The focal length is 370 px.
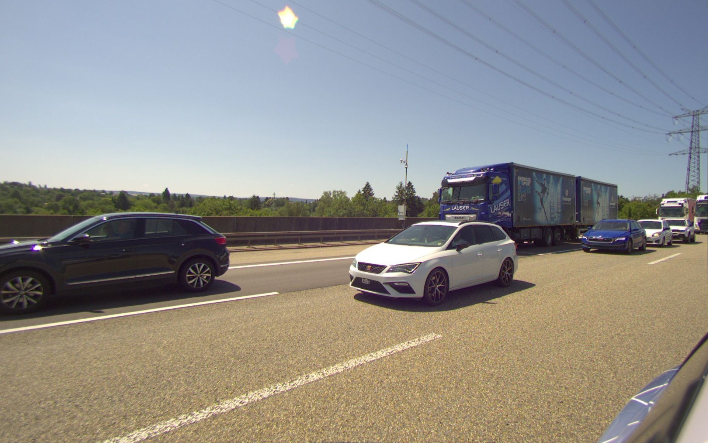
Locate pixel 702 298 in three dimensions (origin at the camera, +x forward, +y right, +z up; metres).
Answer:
(6.87, 6.63, -1.46)

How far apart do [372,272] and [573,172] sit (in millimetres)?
19474

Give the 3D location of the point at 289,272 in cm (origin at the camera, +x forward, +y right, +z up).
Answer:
(969, -157, -140)

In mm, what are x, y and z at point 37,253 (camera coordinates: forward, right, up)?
(5653, -4820, -529)

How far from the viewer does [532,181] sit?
17680 millimetres

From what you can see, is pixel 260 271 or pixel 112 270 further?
pixel 260 271

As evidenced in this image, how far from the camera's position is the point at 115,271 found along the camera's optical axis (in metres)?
6.31

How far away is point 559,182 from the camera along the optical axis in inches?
779

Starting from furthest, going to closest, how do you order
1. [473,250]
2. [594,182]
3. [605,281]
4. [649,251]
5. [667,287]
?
[594,182] → [649,251] → [605,281] → [667,287] → [473,250]

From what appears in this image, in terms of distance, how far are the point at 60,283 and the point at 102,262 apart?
0.62m

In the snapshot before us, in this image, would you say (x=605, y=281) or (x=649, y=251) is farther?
(x=649, y=251)

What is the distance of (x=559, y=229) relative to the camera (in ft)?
66.2

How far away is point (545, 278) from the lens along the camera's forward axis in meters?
9.00

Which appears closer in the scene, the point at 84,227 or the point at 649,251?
the point at 84,227

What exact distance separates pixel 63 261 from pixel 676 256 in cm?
1946

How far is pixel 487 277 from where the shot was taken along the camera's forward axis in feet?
24.2

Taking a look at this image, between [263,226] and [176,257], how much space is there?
10.9 m

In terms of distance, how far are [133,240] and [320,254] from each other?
28.0 ft

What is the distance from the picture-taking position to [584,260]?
12.6 metres

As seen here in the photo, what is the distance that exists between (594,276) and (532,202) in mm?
9024

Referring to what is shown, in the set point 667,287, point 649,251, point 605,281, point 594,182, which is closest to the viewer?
point 667,287

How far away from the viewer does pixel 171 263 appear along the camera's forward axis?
687 centimetres

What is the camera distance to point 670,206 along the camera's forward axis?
4400 cm
